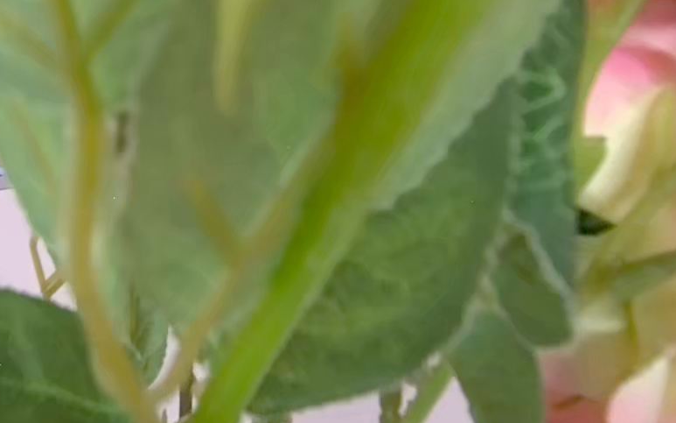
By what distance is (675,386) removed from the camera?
0.353 ft

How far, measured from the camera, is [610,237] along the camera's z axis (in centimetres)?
10.8

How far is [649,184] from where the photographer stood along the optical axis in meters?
0.106

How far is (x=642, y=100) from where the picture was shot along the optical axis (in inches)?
4.11

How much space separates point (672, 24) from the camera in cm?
10.3

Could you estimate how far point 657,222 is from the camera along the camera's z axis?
0.104 meters
